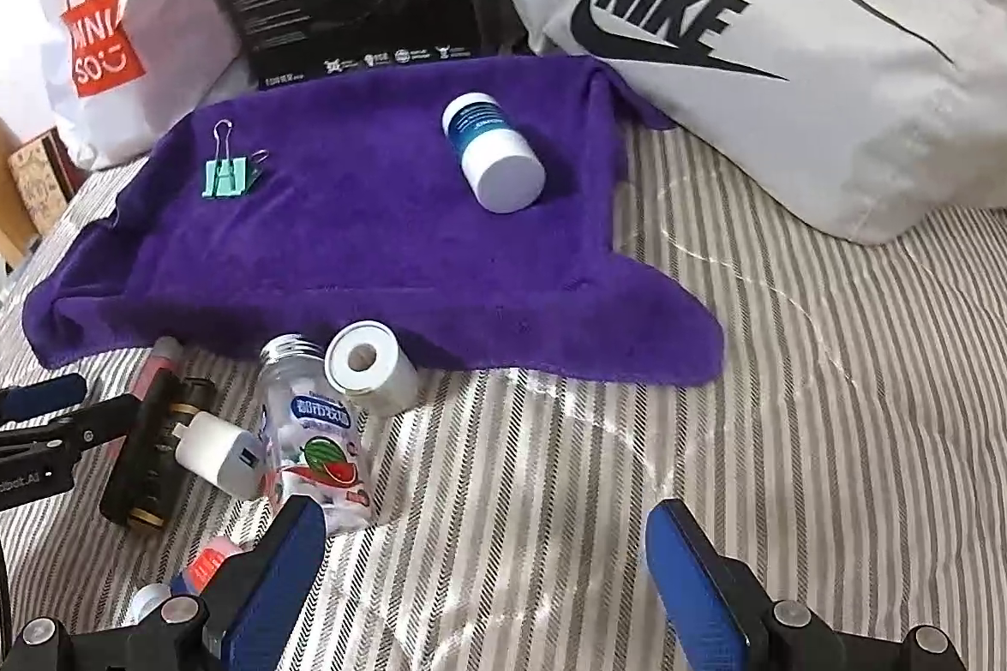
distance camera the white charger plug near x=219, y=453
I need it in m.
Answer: 0.186
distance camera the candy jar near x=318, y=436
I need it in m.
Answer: 0.179
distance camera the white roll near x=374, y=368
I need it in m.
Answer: 0.190
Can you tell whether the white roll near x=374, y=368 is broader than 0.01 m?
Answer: yes
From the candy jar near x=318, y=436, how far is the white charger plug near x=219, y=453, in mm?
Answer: 46
